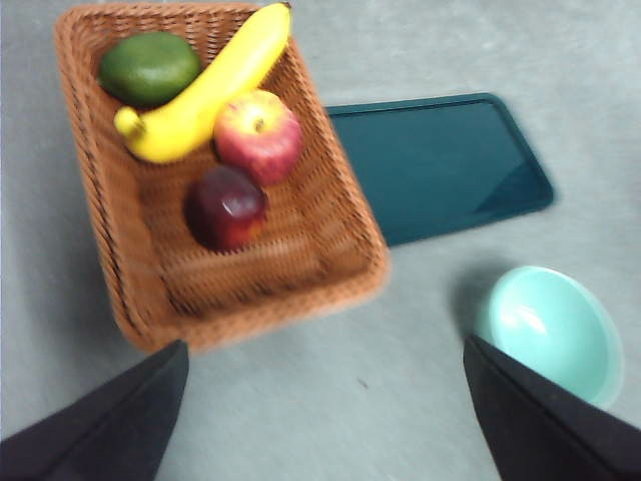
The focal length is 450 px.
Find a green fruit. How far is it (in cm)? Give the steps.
Location: (150, 67)
Edge pixels: (113, 95), (185, 40)
Size in the image = √((185 - 113)² + (95 - 40)²) = 91 px
Real size ≈ 7.5 cm
Distance = focal length × real size / size in the image = 450 × 7.5 / 91 = 37.1 cm
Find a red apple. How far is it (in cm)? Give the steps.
Location: (256, 132)
Edge pixels: (222, 112), (298, 158)
Size in the image = √((298 - 222)² + (158 - 112)²) = 89 px
Real size ≈ 6.9 cm
Distance = focal length × real size / size in the image = 450 × 6.9 / 89 = 34.9 cm
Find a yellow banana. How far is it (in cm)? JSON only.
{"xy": [161, 135], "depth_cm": 33.6}
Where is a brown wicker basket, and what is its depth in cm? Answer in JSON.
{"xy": [318, 253], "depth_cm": 39.5}
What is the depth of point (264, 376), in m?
0.350
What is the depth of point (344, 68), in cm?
51.9
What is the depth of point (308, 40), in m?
0.521
